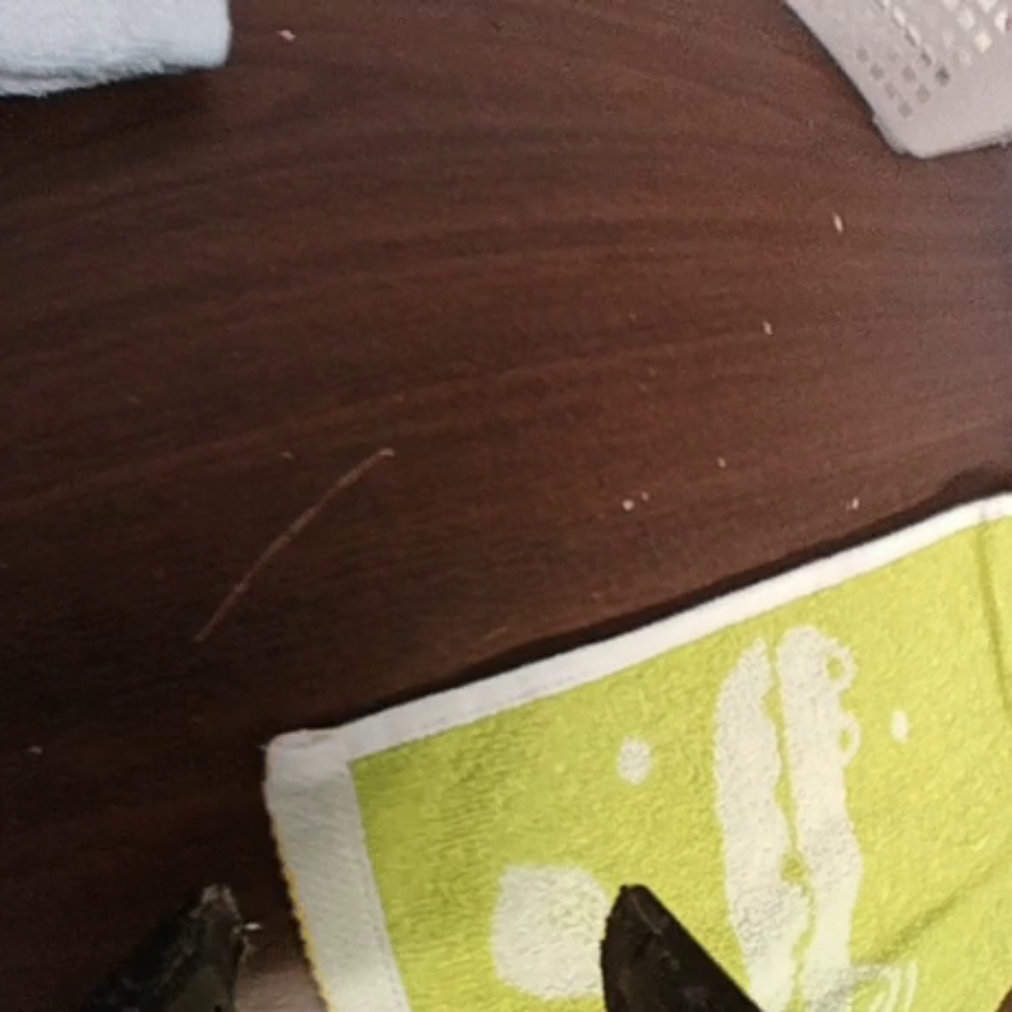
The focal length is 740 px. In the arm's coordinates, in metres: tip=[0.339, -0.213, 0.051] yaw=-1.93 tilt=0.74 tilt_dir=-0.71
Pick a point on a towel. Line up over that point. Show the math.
Towel: at (836, 759)
Going straight down, the gripper lands at: (355, 877)
Error right in the picture: about 0.130 m
Error up in the picture: about 0.016 m
Picture right, in the arm's axes = (cos(yaw), sin(yaw)) = (cos(-1.93), sin(-1.93)) = (-0.352, -0.936)
Picture up, in the arm's axes = (-sin(yaw), cos(yaw)) = (0.936, -0.352)
Move = error right * picture right + error up * picture up = 0.130 * (-0.352, -0.936) + 0.016 * (0.936, -0.352) = (-0.031, -0.127) m
Goal = tip + move = (0.339, -0.213) + (-0.031, -0.127) = (0.308, -0.340) m
Length of the move = sqrt((-0.031)^2 + (-0.127)^2) = 0.131 m
Already lined up (within 0.02 m)? 0.131 >= 0.02, so no
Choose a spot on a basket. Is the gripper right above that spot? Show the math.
Basket: at (956, 75)
Going straight down, the gripper lands at: (355, 877)
Error right in the picture: about 0.223 m
Error up in the picture: about 0.263 m
Picture right, in the arm's axes = (cos(yaw), sin(yaw)) = (cos(-1.93), sin(-1.93)) = (-0.352, -0.936)
Picture up, in the arm's axes = (-sin(yaw), cos(yaw)) = (0.936, -0.352)
Move = error right * picture right + error up * picture up = 0.223 * (-0.352, -0.936) + 0.263 * (0.936, -0.352) = (0.168, -0.301) m
Goal = tip + move = (0.339, -0.213) + (0.168, -0.301) = (0.507, -0.514) m
Length of the move = sqrt(0.168^2 + (-0.301)^2) = 0.345 m
Lined up (within 0.02 m)? 0.345 >= 0.02, so no
